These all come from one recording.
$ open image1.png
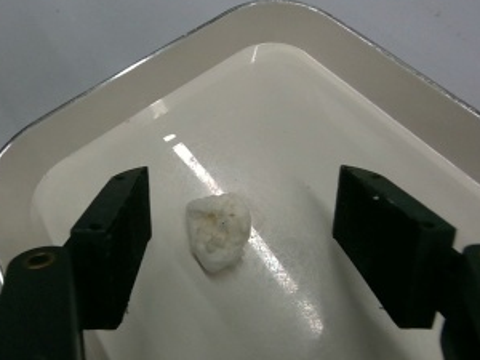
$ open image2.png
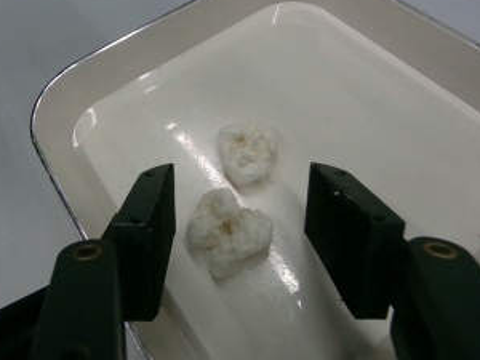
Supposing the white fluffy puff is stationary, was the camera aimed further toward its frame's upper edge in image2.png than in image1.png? no
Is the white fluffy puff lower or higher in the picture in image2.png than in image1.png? higher
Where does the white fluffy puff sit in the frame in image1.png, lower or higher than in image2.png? lower
